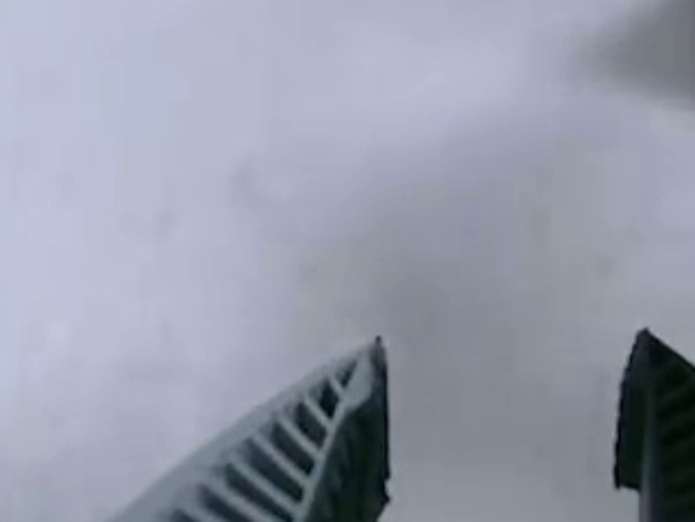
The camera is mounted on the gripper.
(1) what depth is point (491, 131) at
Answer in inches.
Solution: 10.8 inches
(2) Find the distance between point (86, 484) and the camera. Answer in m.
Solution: 0.249 meters
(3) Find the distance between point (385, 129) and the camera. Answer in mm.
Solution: 281 millimeters
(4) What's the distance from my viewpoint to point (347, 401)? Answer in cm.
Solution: 11.9 centimeters
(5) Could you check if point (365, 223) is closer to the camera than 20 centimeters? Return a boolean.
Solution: false
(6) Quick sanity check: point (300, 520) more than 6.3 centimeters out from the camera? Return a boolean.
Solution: true
